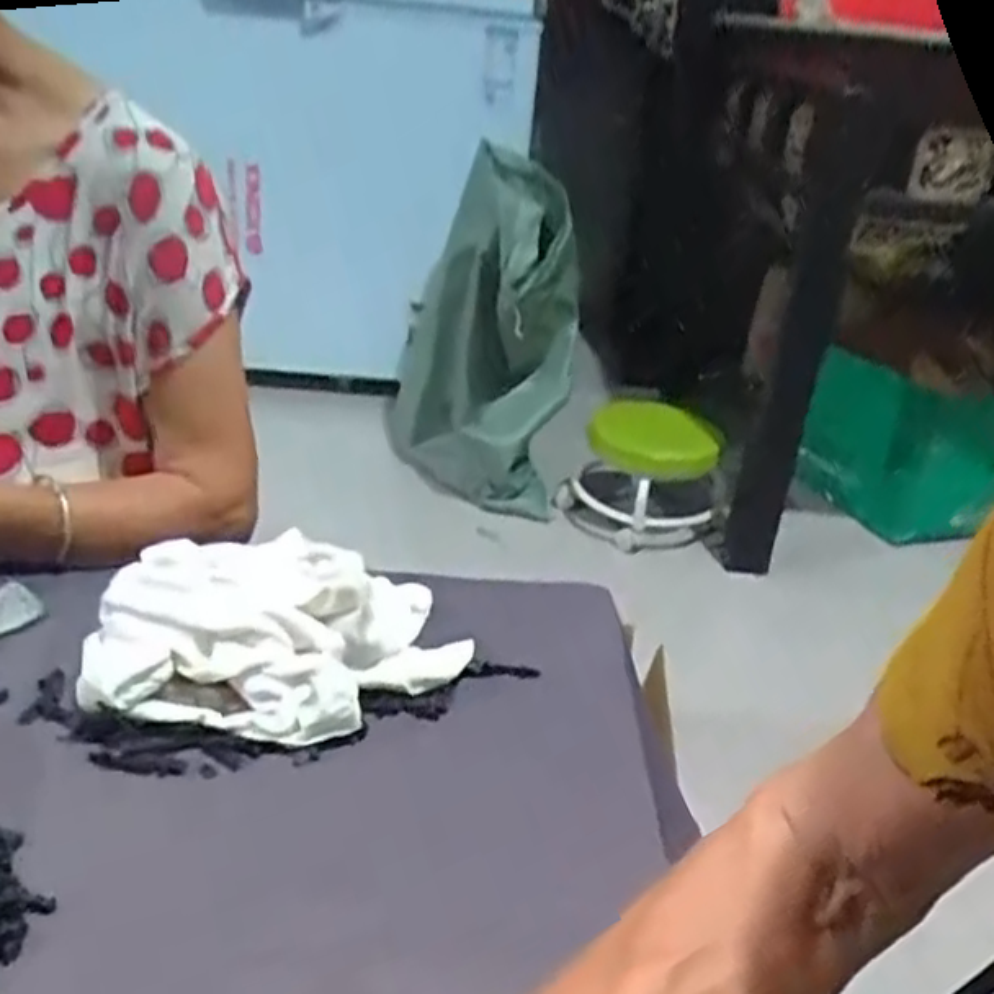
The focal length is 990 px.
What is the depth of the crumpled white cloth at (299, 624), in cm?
58.3
